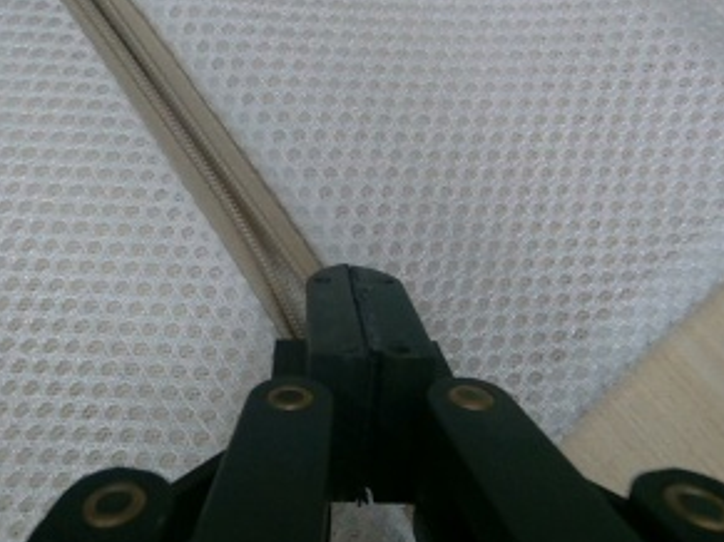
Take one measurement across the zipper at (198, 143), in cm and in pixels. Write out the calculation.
Real size ~ 1.6 cm
Opposite edges: (171, 162), (225, 127)
Apparent size = sqrt((225 - 171)**2 + (162 - 127)**2) = 64 px
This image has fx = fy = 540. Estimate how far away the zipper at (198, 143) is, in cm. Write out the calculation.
Distance = focal length * real size / apparent size = 540 * 1.6 / 64 = 13.5 cm
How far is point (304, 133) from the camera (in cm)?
13.5
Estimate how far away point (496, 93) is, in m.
0.14
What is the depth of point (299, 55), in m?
0.14
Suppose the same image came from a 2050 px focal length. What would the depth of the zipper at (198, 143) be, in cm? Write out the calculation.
Distance = focal length * real size / apparent size = 2050 * 1.6 / 64 = 51.2 cm
